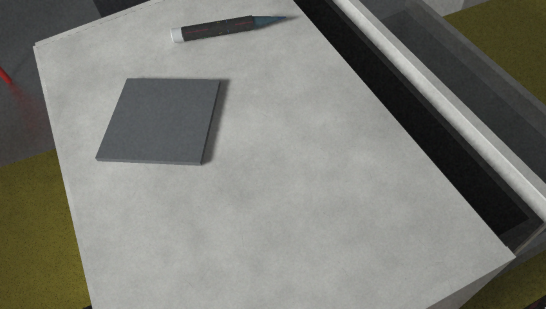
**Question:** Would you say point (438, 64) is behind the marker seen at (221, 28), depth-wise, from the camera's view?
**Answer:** Yes.

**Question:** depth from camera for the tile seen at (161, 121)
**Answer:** Approx. 40.9 cm.

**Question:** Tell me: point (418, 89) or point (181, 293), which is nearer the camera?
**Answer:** Point (181, 293).

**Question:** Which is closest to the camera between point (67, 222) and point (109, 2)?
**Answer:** Point (67, 222).

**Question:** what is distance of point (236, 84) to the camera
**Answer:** Approx. 43.5 cm.

